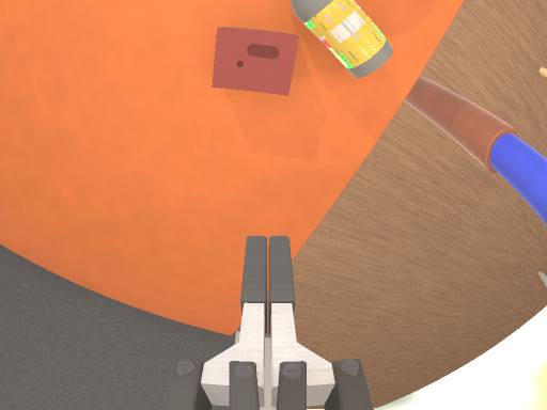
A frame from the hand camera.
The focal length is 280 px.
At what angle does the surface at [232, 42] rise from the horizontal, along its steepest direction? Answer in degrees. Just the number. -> 0
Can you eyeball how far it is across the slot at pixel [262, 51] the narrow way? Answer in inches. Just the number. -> 0.6
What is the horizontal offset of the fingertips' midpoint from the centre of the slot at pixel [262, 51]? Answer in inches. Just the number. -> 2.4
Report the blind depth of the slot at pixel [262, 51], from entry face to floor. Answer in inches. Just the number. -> 0.4
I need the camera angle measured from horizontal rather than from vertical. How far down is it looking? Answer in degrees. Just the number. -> 53
